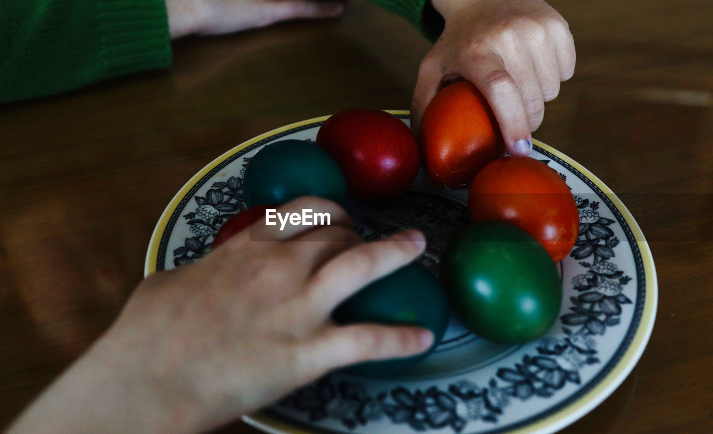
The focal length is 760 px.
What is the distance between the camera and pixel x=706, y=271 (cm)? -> 36.4 cm
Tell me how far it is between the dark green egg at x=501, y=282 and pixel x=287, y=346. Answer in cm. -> 9.0 cm
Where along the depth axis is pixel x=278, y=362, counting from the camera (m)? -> 0.284 m
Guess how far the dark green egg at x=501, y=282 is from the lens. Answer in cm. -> 30.8 cm
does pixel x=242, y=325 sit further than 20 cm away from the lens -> yes
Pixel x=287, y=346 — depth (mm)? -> 286 mm
